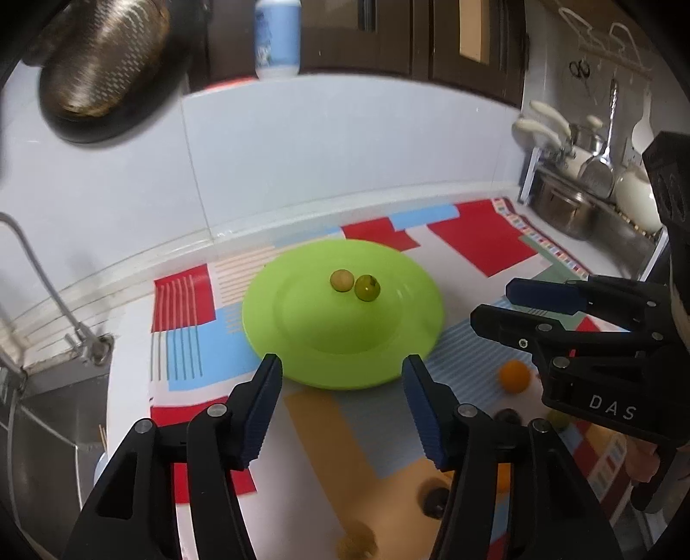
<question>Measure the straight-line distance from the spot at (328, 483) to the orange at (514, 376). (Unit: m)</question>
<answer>Around 0.187 m.</answer>
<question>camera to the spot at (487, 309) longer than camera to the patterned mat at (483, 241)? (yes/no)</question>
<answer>No.</answer>
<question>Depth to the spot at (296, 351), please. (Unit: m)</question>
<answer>Around 0.243 m.</answer>
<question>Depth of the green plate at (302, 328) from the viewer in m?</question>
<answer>Around 0.272 m.</answer>
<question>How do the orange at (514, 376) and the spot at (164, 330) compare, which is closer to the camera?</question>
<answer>The orange at (514, 376).</answer>
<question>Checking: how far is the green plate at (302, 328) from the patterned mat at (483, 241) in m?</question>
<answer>Around 0.342 m.</answer>
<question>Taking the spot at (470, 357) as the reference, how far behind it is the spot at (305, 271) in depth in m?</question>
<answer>Around 0.083 m.</answer>
